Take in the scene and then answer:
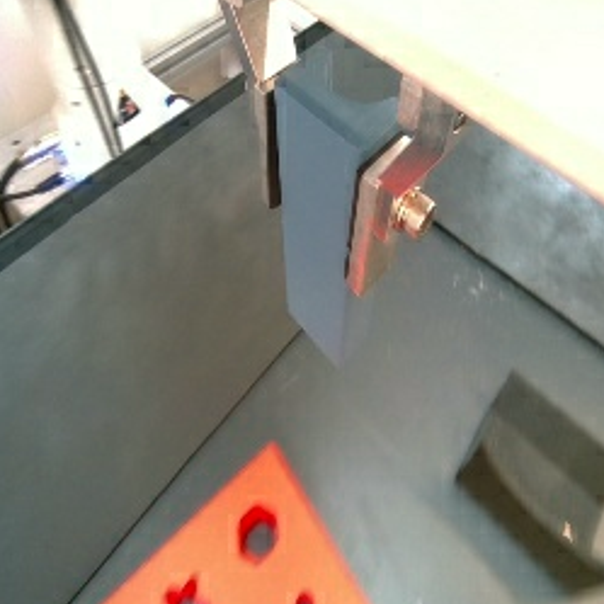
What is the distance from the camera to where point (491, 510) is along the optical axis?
0.367 metres

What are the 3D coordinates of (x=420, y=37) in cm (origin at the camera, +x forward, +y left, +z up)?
(7.6, -2.4, 4.0)

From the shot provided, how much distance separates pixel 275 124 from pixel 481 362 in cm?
40.0

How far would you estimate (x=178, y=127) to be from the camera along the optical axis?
391mm

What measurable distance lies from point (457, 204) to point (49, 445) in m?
0.519

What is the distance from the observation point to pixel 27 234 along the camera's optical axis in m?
0.316

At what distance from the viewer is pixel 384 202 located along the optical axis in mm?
113

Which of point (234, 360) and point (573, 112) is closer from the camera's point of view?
point (573, 112)

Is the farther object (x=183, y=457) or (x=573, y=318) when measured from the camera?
(x=573, y=318)

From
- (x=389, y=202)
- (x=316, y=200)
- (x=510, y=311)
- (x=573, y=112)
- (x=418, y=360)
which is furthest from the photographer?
(x=510, y=311)

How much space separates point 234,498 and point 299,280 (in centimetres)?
21.0

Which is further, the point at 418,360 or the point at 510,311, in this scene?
the point at 510,311

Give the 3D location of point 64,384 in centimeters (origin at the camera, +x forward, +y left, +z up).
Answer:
(32.7, 20.8, -5.4)

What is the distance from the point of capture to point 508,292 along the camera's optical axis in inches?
19.67

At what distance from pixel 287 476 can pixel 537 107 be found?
1.031 feet

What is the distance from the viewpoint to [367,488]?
0.385 m

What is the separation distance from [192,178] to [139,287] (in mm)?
98

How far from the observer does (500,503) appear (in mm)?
351

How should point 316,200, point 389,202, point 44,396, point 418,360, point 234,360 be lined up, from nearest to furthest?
point 389,202, point 316,200, point 44,396, point 234,360, point 418,360

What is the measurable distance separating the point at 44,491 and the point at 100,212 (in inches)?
7.42

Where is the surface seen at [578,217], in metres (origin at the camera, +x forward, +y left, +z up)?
(0.464, -0.339, 0.078)

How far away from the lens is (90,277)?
33.8 centimetres

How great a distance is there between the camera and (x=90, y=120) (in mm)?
472
